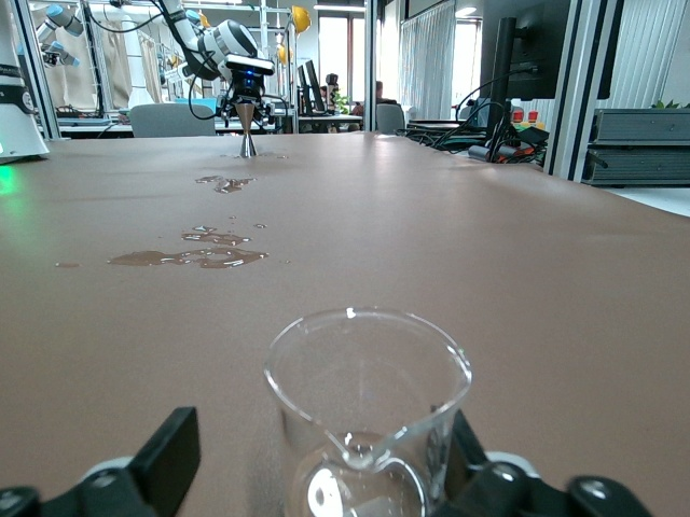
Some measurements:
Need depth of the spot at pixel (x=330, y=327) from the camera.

Somewhere near 226 mm.

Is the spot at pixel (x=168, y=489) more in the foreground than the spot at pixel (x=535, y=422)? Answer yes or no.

Yes.

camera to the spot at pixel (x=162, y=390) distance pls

The depth is 186 mm.

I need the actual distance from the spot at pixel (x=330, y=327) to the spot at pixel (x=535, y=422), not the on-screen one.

Straight line: 107 mm.

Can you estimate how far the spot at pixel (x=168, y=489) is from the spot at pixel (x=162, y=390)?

approx 71 mm

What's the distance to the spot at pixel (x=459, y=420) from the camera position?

About 134 mm.

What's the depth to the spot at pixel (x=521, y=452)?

Its depth is about 153 mm.

